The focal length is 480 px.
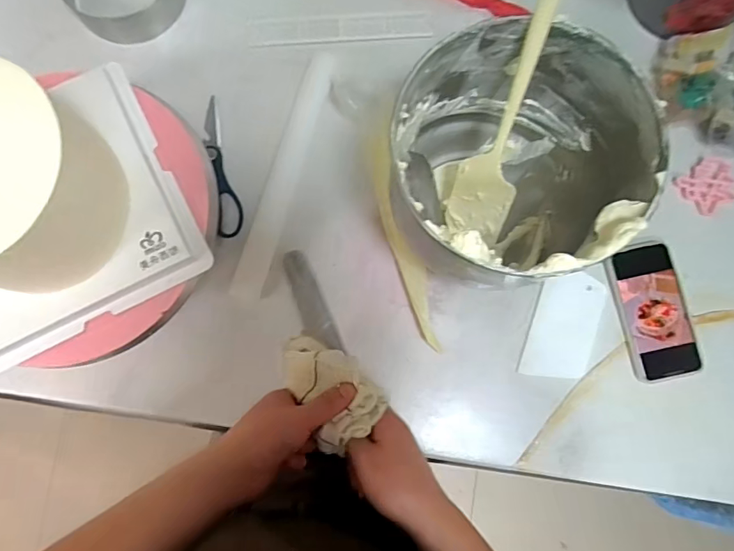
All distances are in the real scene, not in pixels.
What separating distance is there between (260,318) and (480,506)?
4.249 feet

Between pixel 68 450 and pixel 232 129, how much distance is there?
1.227 meters

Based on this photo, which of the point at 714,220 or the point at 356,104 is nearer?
the point at 356,104

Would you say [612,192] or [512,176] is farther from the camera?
[512,176]

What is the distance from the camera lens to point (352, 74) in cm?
60.4

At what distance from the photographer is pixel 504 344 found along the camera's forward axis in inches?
23.18

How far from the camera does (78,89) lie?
1.508 feet

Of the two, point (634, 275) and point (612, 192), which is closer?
point (612, 192)

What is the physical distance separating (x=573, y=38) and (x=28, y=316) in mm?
579

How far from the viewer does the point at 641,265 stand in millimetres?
572

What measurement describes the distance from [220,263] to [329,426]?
270 mm

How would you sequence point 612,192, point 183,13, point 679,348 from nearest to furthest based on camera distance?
point 612,192 < point 679,348 < point 183,13

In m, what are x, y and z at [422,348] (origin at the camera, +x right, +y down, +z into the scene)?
(0.070, 0.092, 0.599)

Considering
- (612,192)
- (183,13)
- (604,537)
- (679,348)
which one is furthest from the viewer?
(604,537)

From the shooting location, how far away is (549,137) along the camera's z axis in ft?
1.768

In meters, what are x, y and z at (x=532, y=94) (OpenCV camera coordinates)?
(0.172, -0.188, 0.511)

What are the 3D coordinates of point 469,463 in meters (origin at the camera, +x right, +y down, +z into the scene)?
(0.123, 0.227, 0.569)

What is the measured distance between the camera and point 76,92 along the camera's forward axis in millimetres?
457

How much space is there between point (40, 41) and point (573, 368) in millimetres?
788

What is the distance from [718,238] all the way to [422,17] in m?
0.501

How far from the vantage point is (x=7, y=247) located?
0.327 m

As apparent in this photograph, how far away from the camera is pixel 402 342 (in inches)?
23.50

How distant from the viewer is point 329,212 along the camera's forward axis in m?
0.598
